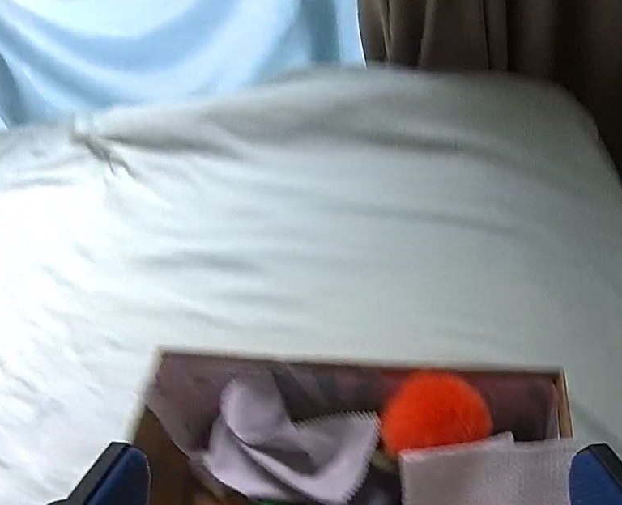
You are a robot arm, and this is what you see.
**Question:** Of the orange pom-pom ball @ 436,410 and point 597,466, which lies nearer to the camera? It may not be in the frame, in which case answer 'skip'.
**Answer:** The closer one is point 597,466.

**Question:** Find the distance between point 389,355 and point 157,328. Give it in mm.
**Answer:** Estimated: 253 millimetres.

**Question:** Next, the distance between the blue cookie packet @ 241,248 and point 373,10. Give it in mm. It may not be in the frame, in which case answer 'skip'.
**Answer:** skip

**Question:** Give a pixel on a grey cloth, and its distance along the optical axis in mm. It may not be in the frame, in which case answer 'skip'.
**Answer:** 274,451, 318 millimetres

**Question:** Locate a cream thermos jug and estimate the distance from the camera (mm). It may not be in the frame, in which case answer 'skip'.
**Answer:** skip

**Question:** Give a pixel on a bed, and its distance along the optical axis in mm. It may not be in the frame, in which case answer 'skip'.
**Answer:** 234,240, 592 millimetres

